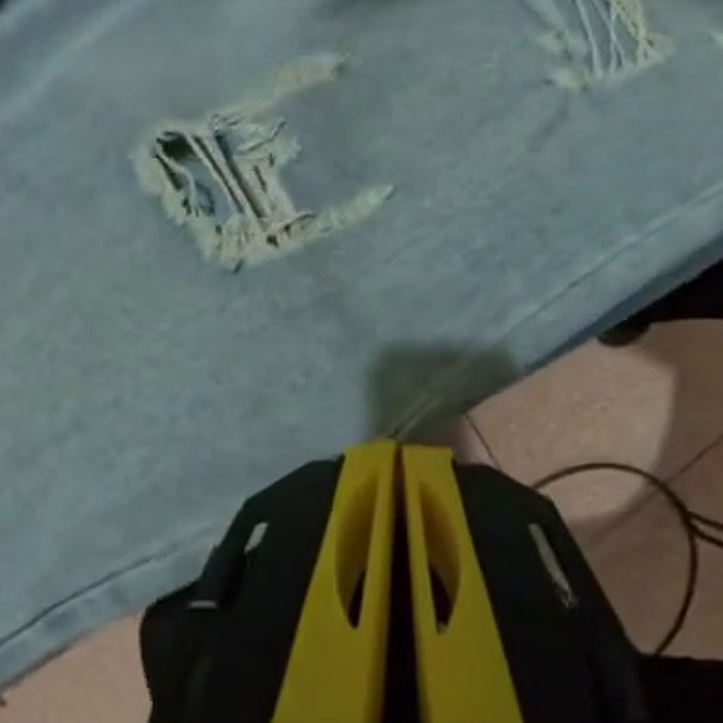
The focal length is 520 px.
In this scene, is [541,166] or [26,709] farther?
[26,709]

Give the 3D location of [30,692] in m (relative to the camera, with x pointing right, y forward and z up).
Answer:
(-0.659, 0.740, -0.591)

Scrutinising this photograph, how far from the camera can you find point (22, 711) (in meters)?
0.74

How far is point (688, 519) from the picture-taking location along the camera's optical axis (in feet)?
3.12

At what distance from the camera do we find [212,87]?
0.23m

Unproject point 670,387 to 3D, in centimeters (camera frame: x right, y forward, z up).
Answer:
(64.5, 97.2, -3.0)

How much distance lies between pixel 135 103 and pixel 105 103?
16 mm

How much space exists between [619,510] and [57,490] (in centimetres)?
100.6

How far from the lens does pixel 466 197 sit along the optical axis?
0.783 feet

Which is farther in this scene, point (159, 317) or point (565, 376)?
point (565, 376)

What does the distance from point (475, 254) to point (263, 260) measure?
96 mm

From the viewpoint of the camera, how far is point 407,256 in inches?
9.25

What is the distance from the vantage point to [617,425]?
94.8 centimetres

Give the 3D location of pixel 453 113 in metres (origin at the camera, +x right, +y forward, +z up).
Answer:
(0.042, 0.240, 0.122)

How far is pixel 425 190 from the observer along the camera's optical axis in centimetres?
23.7

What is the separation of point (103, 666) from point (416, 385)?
89.6 centimetres

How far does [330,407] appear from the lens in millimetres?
229

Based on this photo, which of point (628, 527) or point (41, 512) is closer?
point (41, 512)

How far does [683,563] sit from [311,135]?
115.4cm

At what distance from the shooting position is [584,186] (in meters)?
0.24

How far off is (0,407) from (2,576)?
3.33 inches
